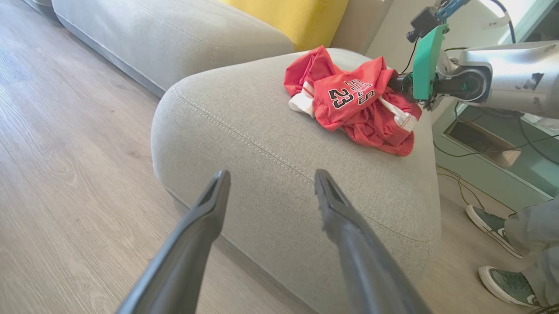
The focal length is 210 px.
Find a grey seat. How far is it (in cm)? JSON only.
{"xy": [244, 130], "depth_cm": 33.4}
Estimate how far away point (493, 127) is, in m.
1.048
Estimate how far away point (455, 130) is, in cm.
114.5
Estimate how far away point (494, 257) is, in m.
0.764
